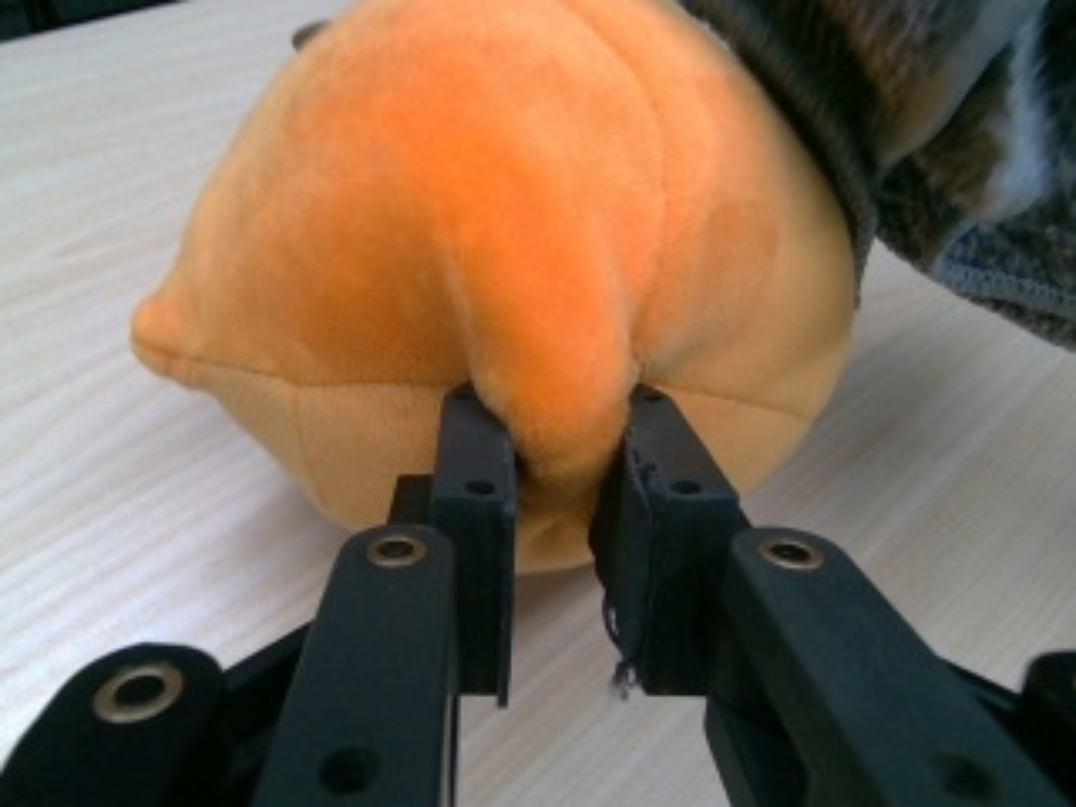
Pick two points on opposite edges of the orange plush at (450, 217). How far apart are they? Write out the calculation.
Actual span ≈ 10.6 cm
Opposite edges: (280, 78), (764, 474)
Span in pixels = sqrt((764 - 280)^2 + (474 - 78)^2) = 625 px
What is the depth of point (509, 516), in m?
0.076
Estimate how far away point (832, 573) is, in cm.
6.7
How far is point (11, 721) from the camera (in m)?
0.152
